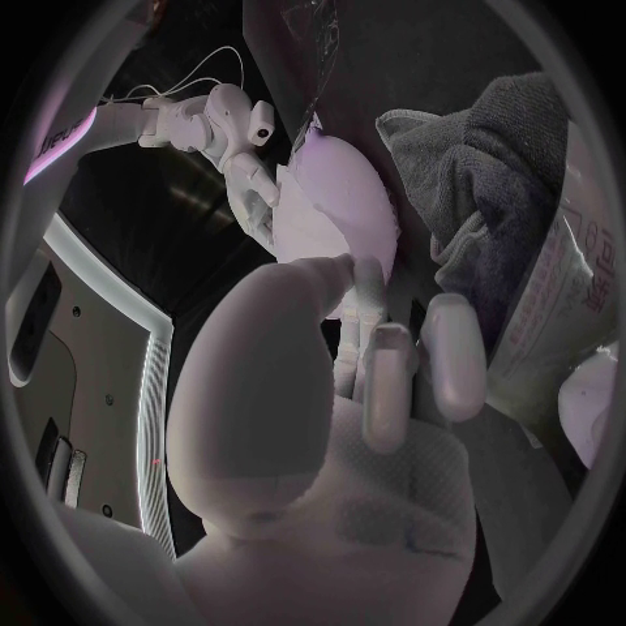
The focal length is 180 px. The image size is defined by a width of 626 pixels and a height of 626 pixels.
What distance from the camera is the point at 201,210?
0.92 metres

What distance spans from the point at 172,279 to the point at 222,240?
494 mm

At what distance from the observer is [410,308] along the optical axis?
0.884 ft

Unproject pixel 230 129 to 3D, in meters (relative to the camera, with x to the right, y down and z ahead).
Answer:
(-0.140, -0.237, 0.206)

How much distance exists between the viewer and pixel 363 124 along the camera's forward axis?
0.554 ft

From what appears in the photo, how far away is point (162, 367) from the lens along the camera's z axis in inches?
40.92

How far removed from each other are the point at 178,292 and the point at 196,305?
21.8cm

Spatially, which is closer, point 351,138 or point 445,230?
point 445,230

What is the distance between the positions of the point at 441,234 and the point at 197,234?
4.343 ft

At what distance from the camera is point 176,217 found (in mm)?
865

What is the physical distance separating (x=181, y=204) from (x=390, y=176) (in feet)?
4.00

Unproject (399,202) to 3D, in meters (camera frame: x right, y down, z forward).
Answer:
(0.100, -0.108, 0.186)

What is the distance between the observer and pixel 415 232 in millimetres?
184

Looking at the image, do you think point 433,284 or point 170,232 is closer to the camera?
point 433,284

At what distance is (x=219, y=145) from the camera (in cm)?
22.9

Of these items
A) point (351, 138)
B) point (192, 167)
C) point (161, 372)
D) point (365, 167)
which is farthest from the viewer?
point (161, 372)

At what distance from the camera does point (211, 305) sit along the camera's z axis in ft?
3.56

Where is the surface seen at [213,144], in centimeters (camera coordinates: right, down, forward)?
(-18.2, -23.8, 22.5)

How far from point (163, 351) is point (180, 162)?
111.0cm

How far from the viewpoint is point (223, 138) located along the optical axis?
0.727ft

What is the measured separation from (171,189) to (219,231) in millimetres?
398

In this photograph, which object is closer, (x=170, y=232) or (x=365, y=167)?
(x=365, y=167)

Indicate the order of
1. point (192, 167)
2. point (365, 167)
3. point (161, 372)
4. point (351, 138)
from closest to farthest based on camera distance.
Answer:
point (365, 167) → point (351, 138) → point (192, 167) → point (161, 372)
